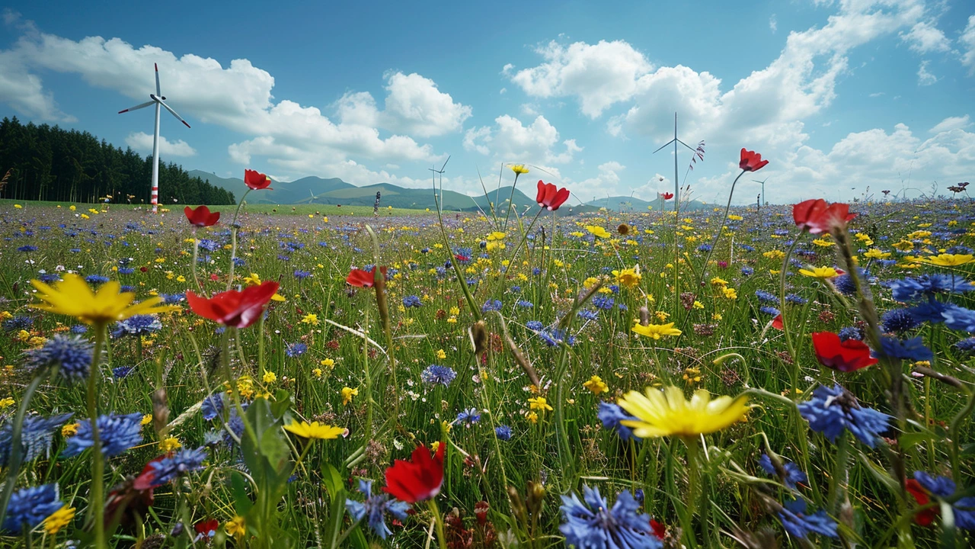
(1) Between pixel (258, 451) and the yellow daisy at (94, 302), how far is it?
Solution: Somewhere around 10.3 centimetres.
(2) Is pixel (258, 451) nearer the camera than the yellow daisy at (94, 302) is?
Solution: Nope
